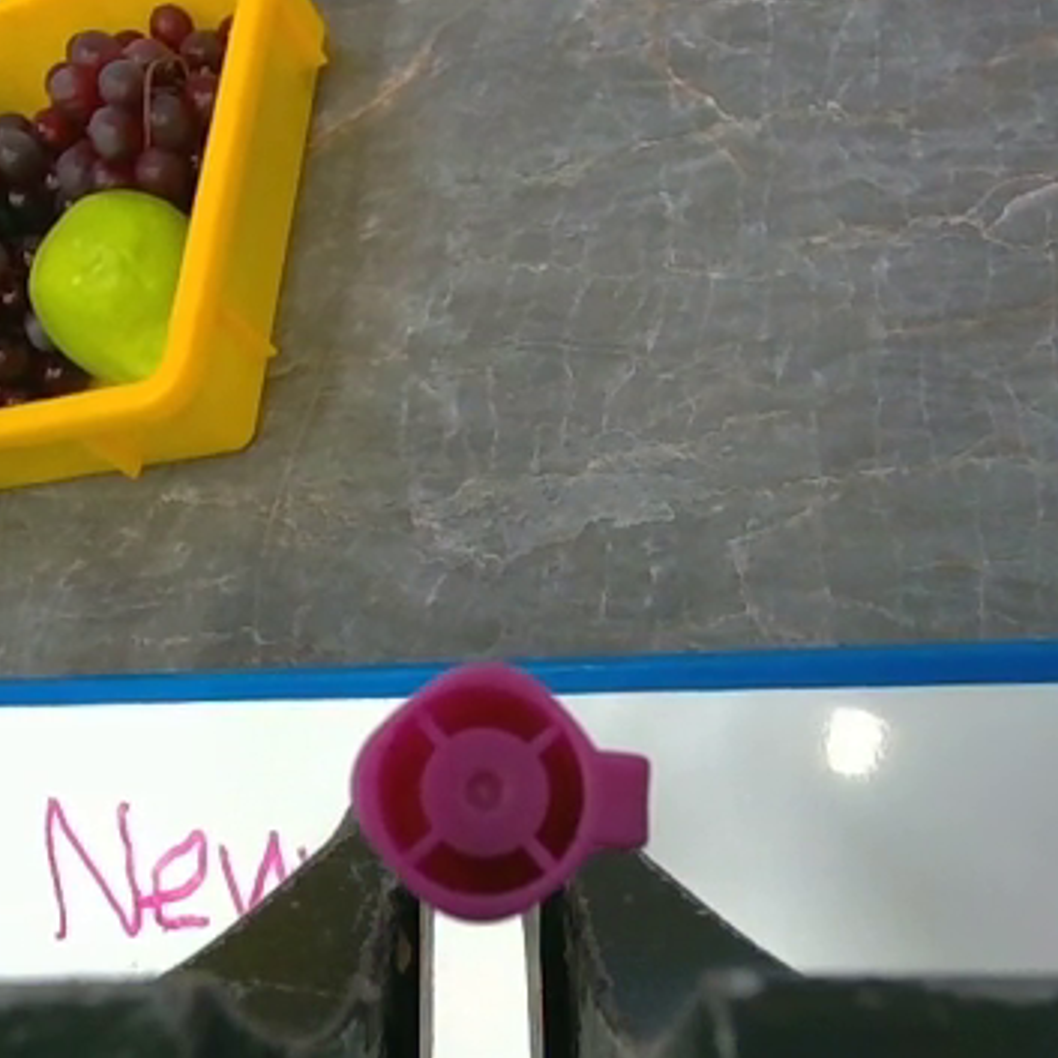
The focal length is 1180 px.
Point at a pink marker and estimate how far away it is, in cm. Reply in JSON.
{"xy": [487, 792], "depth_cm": 8.4}
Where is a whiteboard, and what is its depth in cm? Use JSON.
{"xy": [1038, 804], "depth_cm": 18.0}
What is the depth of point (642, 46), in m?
0.448
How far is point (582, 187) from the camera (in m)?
0.437
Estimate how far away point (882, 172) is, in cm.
38.3
